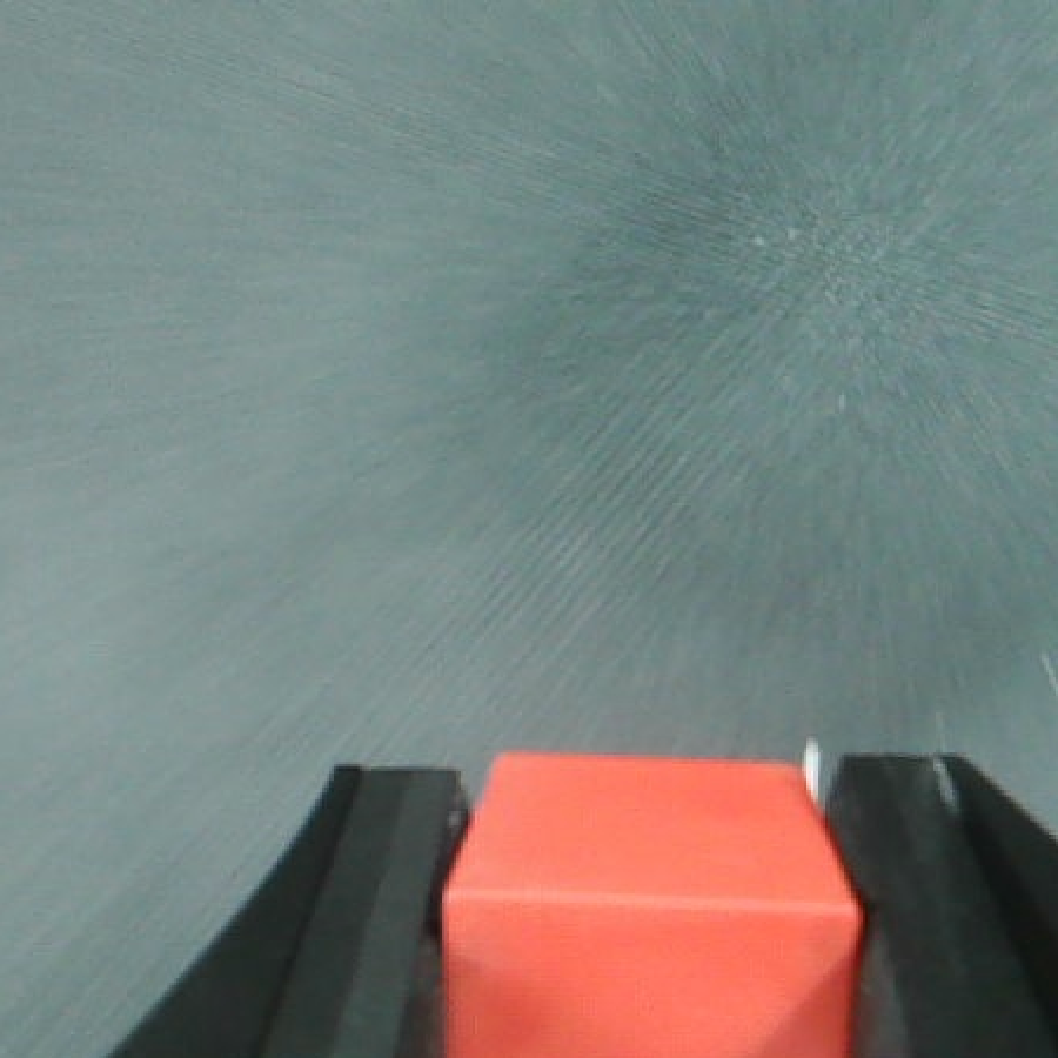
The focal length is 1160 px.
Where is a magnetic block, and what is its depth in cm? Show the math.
Pixel: (652, 915)
Opposite edges: (445, 940), (856, 940)
Span in the image = 856 - 445 = 411 px
Physical span ~ 3.3 cm
Depth = focal length * physical span / span in the image = 1160 * 3.3 / 411 = 9.3 cm
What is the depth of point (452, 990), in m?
0.09
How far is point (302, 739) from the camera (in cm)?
19.0
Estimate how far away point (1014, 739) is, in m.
0.18
